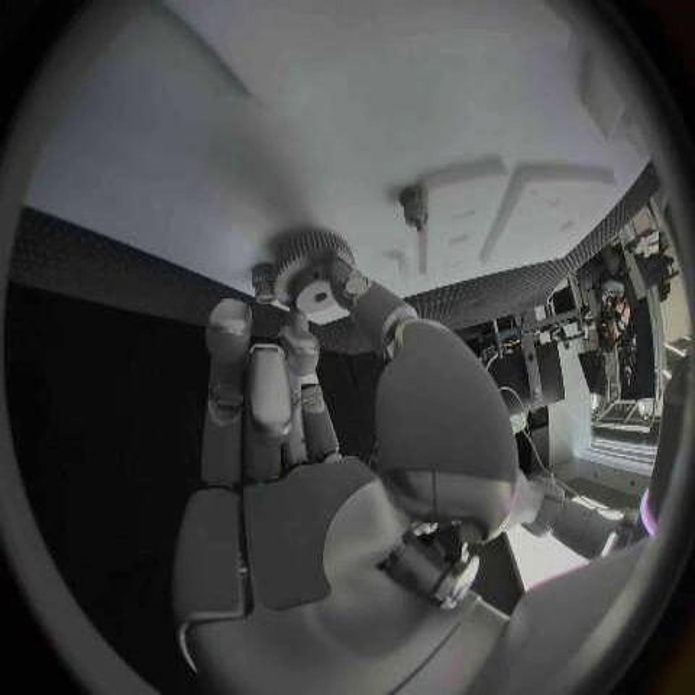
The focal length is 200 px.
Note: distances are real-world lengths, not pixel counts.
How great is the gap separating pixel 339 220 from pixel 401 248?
6.2 cm

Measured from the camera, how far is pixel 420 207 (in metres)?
0.093

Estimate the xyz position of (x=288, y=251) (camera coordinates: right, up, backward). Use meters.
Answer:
(-0.034, 0.049, -0.116)

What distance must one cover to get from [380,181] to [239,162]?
0.227ft

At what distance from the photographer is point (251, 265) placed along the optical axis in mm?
137

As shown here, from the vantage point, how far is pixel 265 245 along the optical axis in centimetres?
12.1

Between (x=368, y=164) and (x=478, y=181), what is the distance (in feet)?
0.208

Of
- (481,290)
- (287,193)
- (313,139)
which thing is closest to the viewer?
(313,139)

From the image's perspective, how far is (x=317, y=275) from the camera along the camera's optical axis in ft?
0.415

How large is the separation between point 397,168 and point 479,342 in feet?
5.212

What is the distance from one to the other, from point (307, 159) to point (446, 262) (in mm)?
152

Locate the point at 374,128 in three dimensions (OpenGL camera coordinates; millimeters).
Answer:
(13, 72, -61)

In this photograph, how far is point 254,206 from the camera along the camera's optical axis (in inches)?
3.52

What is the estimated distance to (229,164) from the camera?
63mm

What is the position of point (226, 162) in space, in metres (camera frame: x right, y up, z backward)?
(-0.050, 0.065, -0.062)

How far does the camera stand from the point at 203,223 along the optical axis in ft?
0.290

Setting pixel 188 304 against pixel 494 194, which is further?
pixel 188 304

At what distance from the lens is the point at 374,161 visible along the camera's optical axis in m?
0.076

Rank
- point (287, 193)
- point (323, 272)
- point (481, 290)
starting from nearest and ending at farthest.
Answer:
point (287, 193)
point (323, 272)
point (481, 290)

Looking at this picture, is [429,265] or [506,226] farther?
[429,265]

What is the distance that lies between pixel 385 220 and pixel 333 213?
36 millimetres

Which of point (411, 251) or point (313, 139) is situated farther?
point (411, 251)

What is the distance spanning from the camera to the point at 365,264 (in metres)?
0.166
